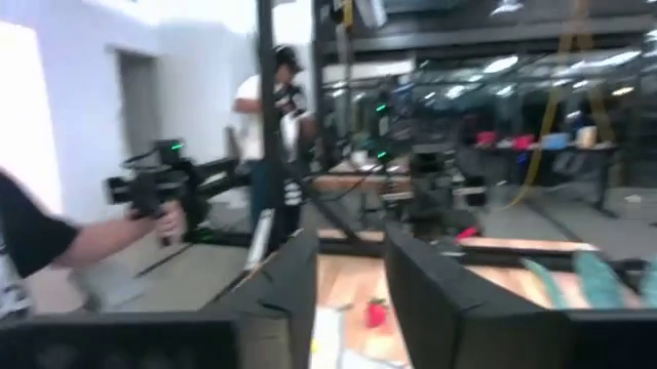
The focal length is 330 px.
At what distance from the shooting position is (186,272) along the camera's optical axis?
728 millimetres

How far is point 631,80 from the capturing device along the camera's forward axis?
11.225 ft

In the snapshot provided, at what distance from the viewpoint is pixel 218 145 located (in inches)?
142.63

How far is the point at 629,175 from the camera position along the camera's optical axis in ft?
11.592

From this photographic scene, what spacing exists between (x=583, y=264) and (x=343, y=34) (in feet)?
12.889

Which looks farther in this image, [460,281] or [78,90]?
[78,90]

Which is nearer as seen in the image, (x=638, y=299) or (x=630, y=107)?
(x=638, y=299)

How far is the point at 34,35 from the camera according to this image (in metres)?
2.474

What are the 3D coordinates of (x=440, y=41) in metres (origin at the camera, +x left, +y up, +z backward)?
(-1.263, 1.580, -3.686)

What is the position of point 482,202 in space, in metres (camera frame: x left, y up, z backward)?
(-0.271, -0.032, -0.579)

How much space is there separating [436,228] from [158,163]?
26.08 inches

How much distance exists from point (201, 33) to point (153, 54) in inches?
22.91

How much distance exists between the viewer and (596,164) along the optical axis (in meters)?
3.462

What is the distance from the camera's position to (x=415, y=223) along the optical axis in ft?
2.475

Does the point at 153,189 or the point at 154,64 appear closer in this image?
the point at 153,189

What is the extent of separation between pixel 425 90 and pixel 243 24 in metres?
2.092

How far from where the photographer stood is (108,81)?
3.035m

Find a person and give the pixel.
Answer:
(41,246)
